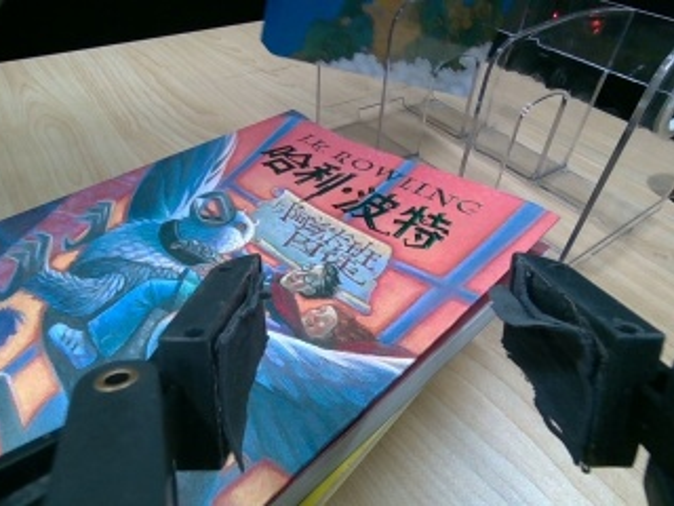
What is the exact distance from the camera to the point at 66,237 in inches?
7.41

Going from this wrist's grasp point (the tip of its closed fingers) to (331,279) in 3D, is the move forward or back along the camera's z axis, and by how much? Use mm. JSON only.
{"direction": "forward", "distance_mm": 57}

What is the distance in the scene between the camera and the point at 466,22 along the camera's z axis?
0.30 meters

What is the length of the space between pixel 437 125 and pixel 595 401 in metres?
0.38

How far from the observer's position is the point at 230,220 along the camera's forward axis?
7.81 inches

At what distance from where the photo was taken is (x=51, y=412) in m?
0.13

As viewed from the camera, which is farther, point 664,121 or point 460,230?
point 664,121

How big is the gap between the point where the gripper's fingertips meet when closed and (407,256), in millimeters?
64

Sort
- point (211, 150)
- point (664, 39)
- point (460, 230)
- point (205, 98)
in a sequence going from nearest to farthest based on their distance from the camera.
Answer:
point (460, 230)
point (211, 150)
point (664, 39)
point (205, 98)

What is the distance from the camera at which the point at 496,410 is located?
0.22 metres

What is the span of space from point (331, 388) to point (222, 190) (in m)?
0.12

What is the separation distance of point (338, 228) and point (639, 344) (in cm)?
13.4

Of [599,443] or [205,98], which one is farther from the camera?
[205,98]

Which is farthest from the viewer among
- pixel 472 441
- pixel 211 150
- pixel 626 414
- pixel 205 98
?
pixel 205 98

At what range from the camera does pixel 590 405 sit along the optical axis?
0.07m

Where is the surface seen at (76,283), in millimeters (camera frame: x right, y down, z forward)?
(-96, 11, 170)

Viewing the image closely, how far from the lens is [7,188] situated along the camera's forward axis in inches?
12.83

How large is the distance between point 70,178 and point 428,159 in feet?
0.90

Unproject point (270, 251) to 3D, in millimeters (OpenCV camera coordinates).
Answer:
(-26, 0, 183)

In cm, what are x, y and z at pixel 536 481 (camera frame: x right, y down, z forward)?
(8.5, 9.7, 19.2)

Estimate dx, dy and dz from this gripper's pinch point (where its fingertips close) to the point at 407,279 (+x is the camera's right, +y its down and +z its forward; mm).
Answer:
(14, 3, 52)

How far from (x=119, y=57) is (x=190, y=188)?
38.6cm

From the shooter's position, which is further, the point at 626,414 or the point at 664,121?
the point at 664,121

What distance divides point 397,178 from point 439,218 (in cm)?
3.6

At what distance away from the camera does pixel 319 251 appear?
18.1 cm

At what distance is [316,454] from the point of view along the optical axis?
12.3 centimetres

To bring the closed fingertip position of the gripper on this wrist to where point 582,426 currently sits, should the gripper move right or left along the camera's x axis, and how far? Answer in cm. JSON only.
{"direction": "right", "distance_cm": 2.9}
